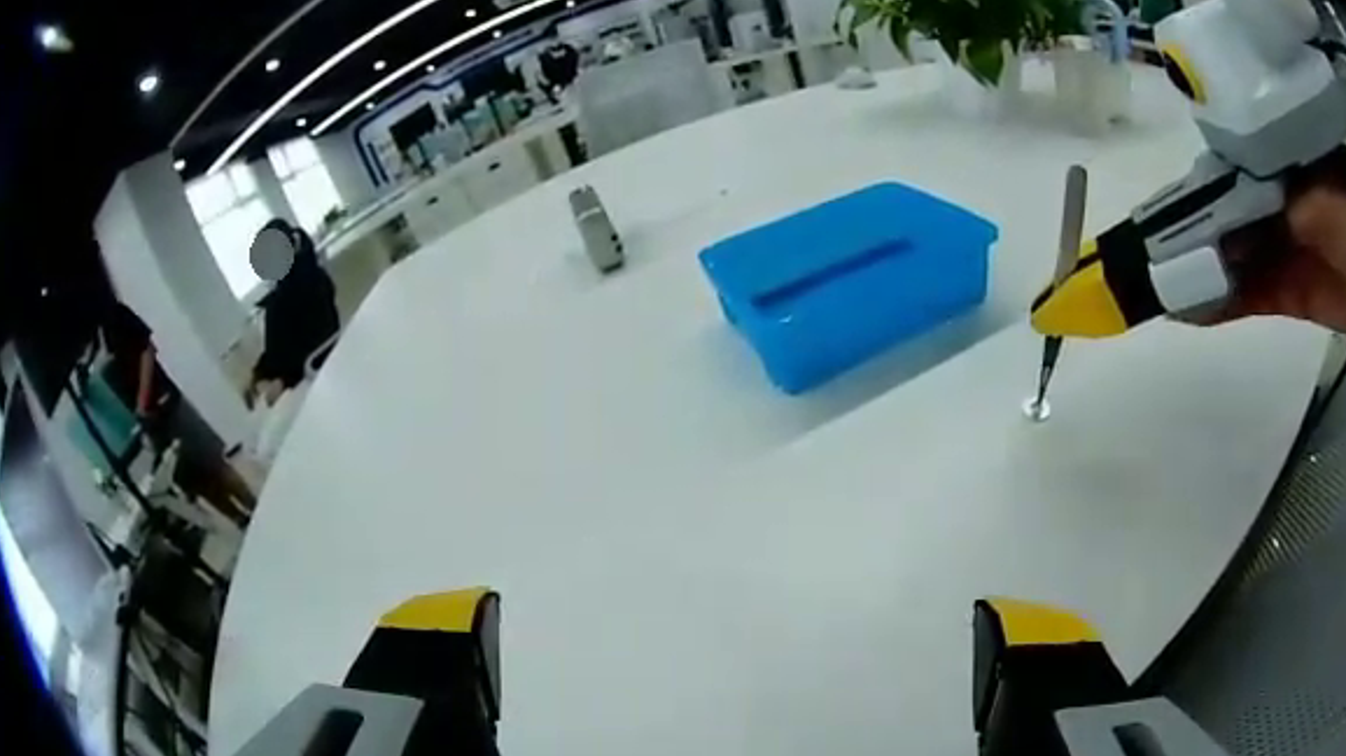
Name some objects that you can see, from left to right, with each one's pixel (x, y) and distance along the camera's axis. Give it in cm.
- computer monitor: [407, 131]; 357.3 cm
- small grey device: [603, 243]; 46.5 cm
- blue plastic box: [822, 290]; 35.2 cm

